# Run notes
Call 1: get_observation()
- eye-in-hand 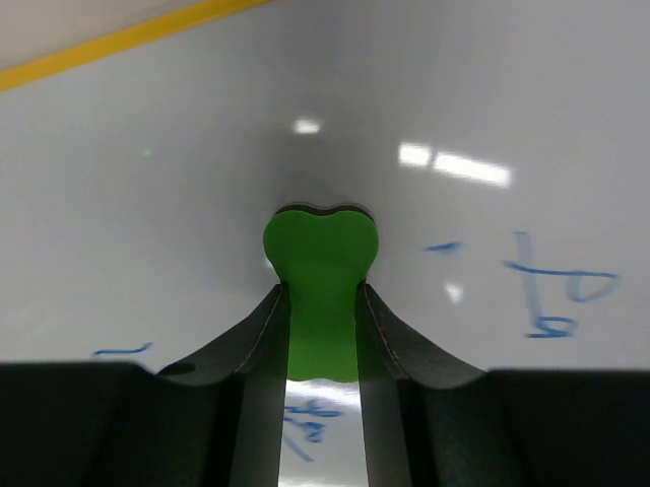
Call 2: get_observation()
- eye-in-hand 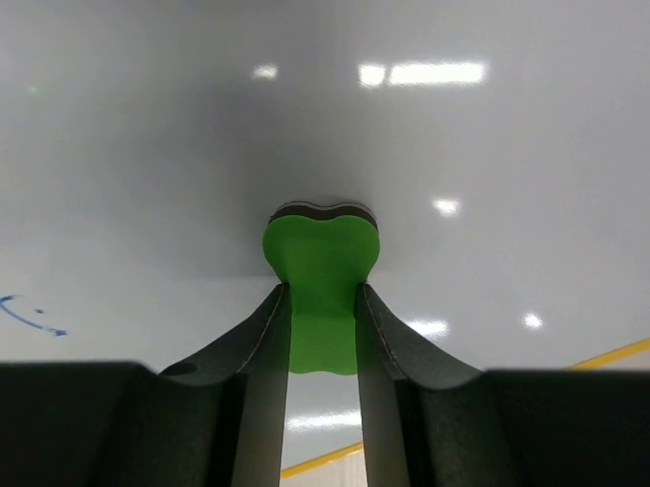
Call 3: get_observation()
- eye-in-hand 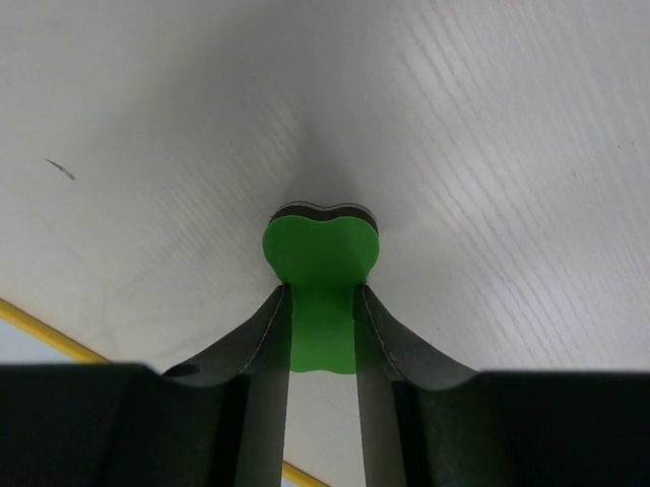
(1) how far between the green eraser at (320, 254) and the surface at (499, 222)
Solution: approximately 7.7 cm
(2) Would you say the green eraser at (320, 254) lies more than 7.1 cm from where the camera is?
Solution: yes
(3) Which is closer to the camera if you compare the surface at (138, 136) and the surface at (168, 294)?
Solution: the surface at (138, 136)
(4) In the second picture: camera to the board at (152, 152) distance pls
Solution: approximately 14.2 cm
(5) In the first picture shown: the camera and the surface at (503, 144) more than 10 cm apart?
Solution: yes
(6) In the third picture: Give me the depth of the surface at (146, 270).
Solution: approximately 19.0 cm
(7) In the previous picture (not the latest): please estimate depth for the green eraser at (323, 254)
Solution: approximately 14.2 cm
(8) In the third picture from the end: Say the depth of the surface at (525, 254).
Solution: approximately 16.2 cm
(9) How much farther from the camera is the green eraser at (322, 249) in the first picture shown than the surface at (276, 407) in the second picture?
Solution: 4.1 cm
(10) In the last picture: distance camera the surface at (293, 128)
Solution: approximately 15.3 cm
